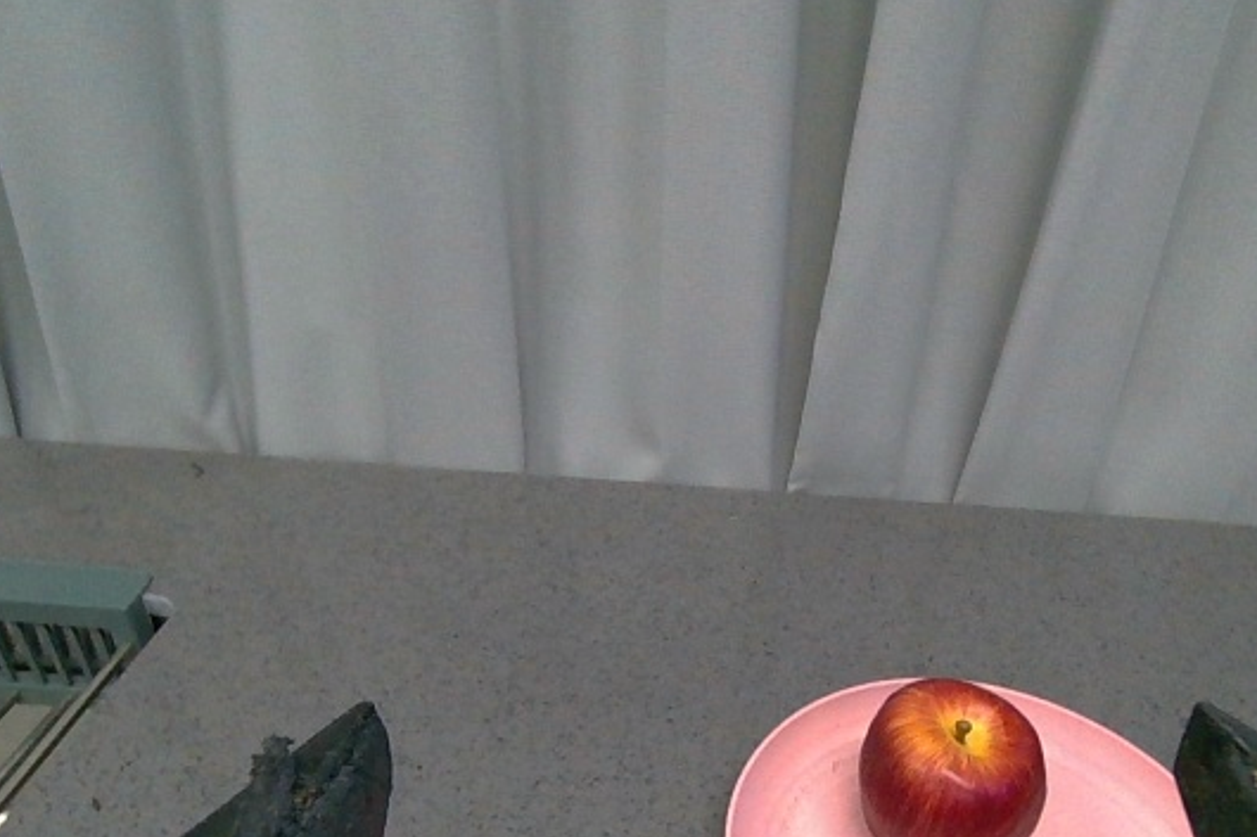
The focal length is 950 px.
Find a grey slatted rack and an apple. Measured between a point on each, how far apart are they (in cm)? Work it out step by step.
Grey slatted rack: pixel (27, 636), depth ≈ 56.4 cm
Apple: pixel (949, 767), depth ≈ 38.3 cm
Difference in the image plane ≈ 50.5 cm
Depth difference = 56.4 − 38.3 = 18.1 cm
Straight-line distance = √(difference in the image plane² + depth difference²) = √(50.5² + 18.1²) = 53.6 cm
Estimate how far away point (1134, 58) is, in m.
0.536
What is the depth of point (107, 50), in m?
0.573
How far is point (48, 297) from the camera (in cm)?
65.1
